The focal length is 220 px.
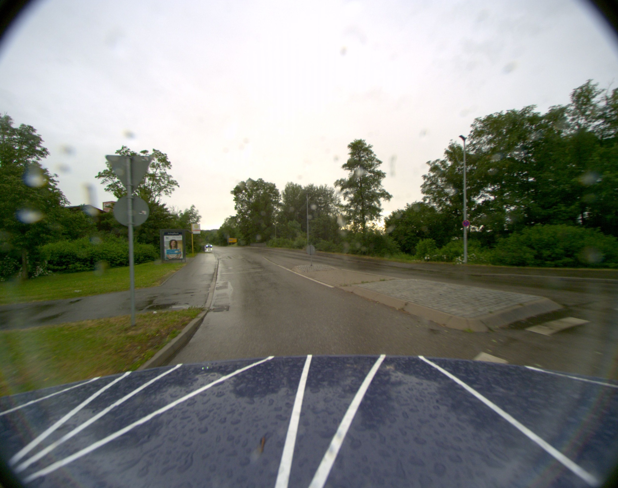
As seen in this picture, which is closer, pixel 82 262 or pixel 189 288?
pixel 189 288

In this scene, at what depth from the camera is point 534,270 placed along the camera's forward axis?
1127 centimetres

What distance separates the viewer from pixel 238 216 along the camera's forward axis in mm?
66608

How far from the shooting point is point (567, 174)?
13.1 metres

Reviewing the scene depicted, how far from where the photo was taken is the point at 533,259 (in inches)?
454

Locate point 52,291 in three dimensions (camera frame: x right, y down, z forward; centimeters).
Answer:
(-1006, 174, 847)

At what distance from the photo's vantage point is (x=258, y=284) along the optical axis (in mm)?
9445

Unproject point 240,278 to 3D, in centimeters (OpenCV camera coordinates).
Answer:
(-356, 163, 1111)

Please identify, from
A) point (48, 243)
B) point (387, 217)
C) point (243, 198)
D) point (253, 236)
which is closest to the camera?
point (48, 243)

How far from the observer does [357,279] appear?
9.43 meters

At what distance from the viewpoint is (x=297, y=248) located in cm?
3371

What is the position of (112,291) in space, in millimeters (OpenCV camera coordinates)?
(-7446, 1691, 8170)

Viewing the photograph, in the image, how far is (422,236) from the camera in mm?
21023

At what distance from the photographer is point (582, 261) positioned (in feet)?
34.0

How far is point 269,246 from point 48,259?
3762 cm

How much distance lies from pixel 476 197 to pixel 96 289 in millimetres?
26370

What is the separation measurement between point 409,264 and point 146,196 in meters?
25.4

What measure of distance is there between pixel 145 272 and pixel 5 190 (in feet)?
20.6

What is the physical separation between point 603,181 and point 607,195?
3.91m

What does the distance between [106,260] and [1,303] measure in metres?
10.3

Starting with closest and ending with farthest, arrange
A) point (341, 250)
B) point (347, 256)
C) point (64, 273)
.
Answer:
point (64, 273), point (347, 256), point (341, 250)

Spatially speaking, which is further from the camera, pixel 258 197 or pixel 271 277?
pixel 258 197

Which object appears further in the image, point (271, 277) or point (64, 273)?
point (64, 273)
